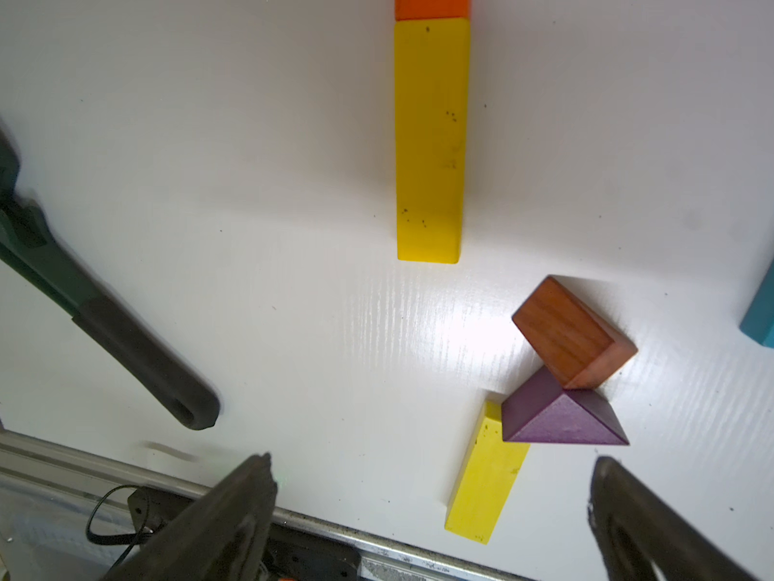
Distance from the fingertips to the brown wedge at [570, 338]: 8.7 cm.
Along the tool axis, the loose purple wedge at [560, 420] sits beyond the tool tip by 4.7 cm.
Measured against the claw, the loose purple wedge at [560, 420] lies right.
